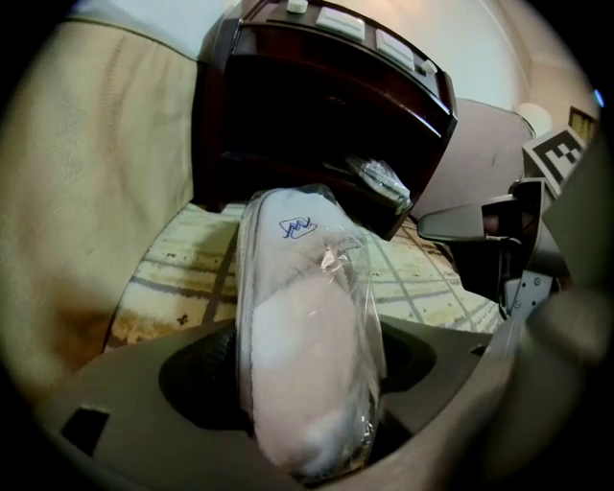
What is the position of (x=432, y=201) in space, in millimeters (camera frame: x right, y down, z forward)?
(600, -188, 532)

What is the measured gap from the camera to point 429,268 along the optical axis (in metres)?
0.347

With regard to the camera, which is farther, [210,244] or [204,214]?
[204,214]

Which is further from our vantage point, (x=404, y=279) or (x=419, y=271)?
(x=419, y=271)

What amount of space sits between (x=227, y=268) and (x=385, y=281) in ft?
0.924

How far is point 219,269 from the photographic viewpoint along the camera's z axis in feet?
0.633

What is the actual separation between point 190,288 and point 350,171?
43.0 centimetres

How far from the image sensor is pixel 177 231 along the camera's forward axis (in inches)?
8.56

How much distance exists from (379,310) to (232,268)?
0.238m

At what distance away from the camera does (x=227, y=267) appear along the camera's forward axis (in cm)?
20.1

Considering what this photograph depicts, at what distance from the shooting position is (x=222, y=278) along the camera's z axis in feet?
0.606

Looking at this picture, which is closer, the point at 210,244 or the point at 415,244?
the point at 210,244

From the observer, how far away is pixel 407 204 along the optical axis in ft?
0.855

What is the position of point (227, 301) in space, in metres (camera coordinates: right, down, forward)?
(-0.094, 0.075, 0.163)

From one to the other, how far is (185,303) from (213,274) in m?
0.055

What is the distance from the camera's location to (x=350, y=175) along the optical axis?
35.3 cm

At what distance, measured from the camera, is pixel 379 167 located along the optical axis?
280mm
